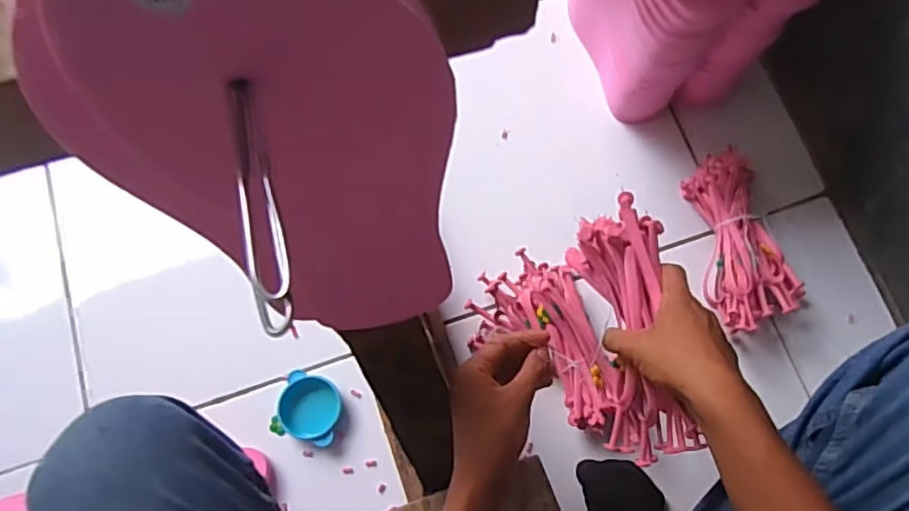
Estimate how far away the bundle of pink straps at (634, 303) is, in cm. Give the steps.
Endpoints: (621, 192), (678, 453)
Physical span ~ 23.3 cm
Apparent span = sqrt((678 - 621)**2 + (453 - 192)**2) = 267 px
Focal length ~ 620 px
Distance from the camera = focal length * physical span / apparent span = 620 * 23.3 / 267 = 54.1 cm
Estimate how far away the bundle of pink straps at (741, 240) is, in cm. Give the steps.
Endpoints: (705, 158), (776, 317)
Physical span ~ 20.7 cm
Apparent span = sqrt((776 - 705)**2 + (317 - 158)**2) = 174 px
Distance from the camera = focal length * physical span / apparent span = 620 * 20.7 / 174 = 73.8 cm
